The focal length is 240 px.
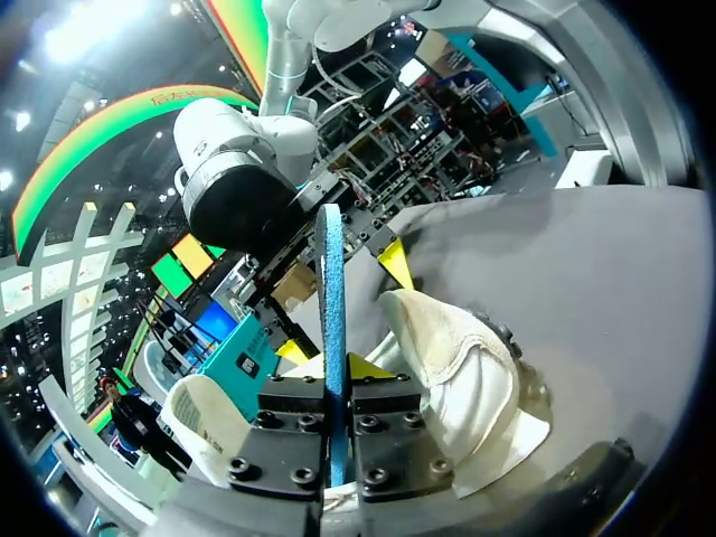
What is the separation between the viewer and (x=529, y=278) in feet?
0.583

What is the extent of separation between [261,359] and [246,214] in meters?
0.476

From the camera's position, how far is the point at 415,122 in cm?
222.5

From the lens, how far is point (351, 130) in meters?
2.272

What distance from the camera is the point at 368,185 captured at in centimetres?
227.0

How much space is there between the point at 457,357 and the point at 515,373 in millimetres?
39

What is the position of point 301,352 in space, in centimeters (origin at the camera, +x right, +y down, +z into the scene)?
(-3.6, 6.5, 16.9)

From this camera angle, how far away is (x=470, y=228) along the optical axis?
354 millimetres

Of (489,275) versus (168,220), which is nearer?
(489,275)

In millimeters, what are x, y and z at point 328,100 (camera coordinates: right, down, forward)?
(-213, -1729, 2002)

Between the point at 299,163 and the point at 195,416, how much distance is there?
32.3cm

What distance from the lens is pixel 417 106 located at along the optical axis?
2081 mm

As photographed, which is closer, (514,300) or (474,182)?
(514,300)

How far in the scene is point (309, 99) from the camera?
0.555m

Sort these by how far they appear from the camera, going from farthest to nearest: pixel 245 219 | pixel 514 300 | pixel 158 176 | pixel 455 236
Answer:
pixel 158 176, pixel 455 236, pixel 514 300, pixel 245 219

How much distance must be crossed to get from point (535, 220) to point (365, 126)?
2350 mm

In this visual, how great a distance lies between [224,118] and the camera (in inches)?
8.05

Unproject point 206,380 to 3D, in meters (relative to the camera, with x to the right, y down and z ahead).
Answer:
(-0.092, 0.073, 0.120)

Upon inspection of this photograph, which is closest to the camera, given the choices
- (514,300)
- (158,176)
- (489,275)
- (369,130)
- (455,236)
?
(514,300)

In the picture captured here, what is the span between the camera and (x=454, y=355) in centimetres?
7.6

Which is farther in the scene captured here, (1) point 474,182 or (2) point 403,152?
(1) point 474,182

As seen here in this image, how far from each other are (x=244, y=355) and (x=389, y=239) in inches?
18.84

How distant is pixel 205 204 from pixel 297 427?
0.432ft
